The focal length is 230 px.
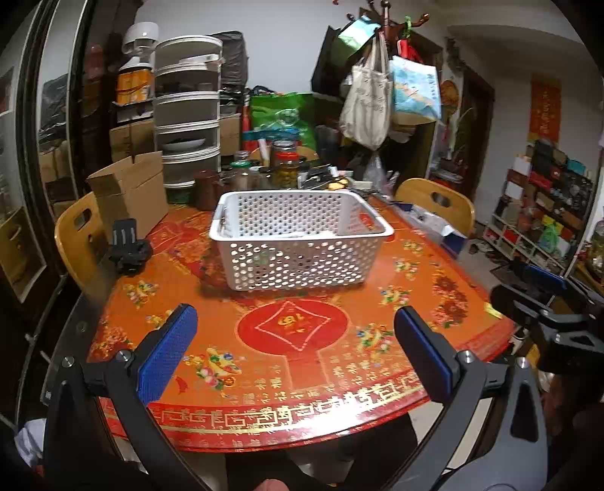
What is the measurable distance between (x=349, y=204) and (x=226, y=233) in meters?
0.293

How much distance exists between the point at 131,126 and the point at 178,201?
2.161 feet

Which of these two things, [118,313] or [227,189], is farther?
[227,189]

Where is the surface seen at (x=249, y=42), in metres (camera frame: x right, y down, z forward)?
(-0.317, -1.356, 1.160)

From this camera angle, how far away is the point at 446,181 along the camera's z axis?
208.6 centimetres

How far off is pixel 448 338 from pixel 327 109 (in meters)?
1.592

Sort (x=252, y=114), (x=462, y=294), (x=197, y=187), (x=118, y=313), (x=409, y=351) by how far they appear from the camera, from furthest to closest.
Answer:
(x=252, y=114), (x=197, y=187), (x=462, y=294), (x=118, y=313), (x=409, y=351)

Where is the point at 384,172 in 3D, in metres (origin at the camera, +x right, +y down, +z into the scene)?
(0.483, -0.360, 1.160)

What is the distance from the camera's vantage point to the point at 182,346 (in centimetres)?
9.2

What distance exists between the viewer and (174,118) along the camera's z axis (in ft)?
1.983

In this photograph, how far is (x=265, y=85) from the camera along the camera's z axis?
1.351m

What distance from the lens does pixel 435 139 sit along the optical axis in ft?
6.948

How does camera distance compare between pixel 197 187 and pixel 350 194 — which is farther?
pixel 197 187

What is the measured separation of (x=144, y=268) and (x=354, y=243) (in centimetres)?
44.9

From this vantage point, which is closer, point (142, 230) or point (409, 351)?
point (409, 351)

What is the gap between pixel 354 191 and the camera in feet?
2.971

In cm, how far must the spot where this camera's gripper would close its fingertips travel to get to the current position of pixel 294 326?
25.4

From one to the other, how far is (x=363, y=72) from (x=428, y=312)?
3.521 ft

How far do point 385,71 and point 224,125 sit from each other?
0.857m

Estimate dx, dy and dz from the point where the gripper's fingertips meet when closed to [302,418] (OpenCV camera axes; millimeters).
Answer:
(10, 191, 98)

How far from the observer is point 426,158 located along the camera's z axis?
7.218 ft

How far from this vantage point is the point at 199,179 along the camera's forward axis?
0.660 meters

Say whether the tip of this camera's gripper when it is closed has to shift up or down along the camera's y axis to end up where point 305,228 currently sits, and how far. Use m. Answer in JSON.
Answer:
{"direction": "up", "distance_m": 0.061}

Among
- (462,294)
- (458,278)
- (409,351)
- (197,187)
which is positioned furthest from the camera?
(197,187)

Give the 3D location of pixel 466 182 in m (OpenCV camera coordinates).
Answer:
(2.500, -0.819, 2.662)

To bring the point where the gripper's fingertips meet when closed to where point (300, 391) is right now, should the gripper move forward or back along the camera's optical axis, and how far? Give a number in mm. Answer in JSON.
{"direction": "forward", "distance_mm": 133}

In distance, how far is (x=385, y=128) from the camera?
0.993 meters
